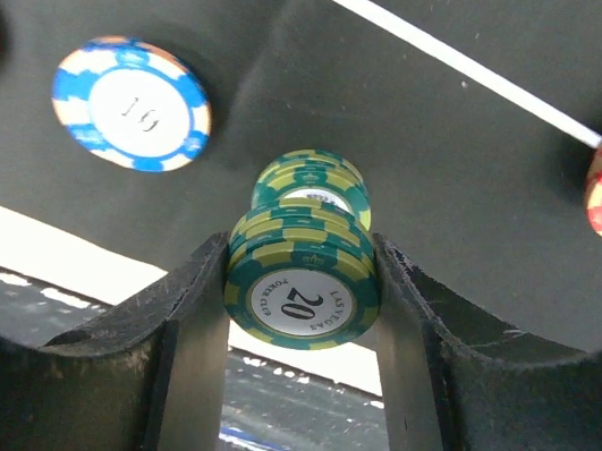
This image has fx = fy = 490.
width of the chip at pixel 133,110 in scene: 4.8 cm
